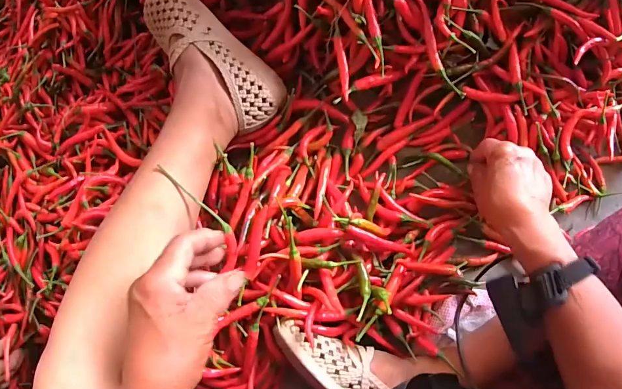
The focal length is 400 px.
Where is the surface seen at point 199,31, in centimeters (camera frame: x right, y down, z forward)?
(-13.7, -19.3, 43.7)

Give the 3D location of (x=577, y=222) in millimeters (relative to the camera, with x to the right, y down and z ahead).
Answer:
(350, 27, 449)

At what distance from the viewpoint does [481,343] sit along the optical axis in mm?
405

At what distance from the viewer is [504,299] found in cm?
34.0

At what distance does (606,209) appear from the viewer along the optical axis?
1.441 ft

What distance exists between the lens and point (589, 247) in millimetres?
338

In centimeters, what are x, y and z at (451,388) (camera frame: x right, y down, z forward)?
(14.9, 21.1, 38.4)

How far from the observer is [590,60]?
41.8 centimetres

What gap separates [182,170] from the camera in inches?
15.80

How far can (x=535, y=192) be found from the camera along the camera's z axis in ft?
1.156

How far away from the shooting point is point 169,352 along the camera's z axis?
0.234 meters

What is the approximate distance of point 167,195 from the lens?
391mm
